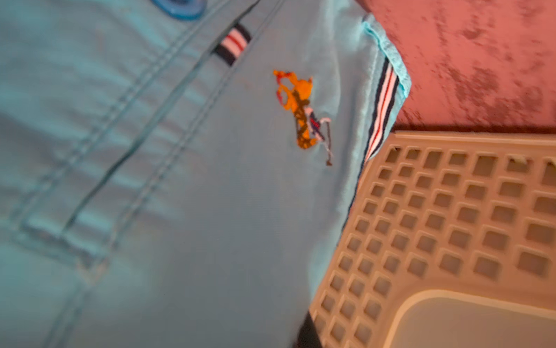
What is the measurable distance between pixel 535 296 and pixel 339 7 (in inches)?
8.47

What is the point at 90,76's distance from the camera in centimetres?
6.5

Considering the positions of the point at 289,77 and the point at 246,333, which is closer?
the point at 246,333

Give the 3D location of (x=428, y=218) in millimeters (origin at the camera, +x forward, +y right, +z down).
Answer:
(224, 139, 37)

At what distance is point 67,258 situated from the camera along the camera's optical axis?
2.05 inches

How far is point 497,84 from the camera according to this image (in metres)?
0.187

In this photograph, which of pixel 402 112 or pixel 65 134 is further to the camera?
pixel 402 112

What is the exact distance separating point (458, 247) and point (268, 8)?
0.219m

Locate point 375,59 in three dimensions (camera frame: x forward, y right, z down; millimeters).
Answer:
(165, 70, -77)

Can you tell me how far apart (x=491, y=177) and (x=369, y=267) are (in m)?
0.129

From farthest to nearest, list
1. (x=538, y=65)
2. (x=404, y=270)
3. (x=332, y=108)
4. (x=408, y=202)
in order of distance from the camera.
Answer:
(x=408, y=202)
(x=404, y=270)
(x=538, y=65)
(x=332, y=108)

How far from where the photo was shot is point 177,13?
0.266 ft

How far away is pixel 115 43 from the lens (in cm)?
7.0

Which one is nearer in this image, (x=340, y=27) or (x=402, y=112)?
(x=340, y=27)

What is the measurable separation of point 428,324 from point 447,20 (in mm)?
213

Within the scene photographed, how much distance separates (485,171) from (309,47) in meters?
0.193

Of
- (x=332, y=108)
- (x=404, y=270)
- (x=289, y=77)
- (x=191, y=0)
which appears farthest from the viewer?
(x=404, y=270)

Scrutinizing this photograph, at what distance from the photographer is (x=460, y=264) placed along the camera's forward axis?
0.632 feet

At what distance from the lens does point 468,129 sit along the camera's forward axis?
9.48 inches

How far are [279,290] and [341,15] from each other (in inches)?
6.06

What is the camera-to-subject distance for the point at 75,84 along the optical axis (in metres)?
0.062

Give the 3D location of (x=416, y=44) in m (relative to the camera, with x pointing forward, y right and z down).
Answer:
(0.195, 0.117, -0.103)

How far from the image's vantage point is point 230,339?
0.071 m
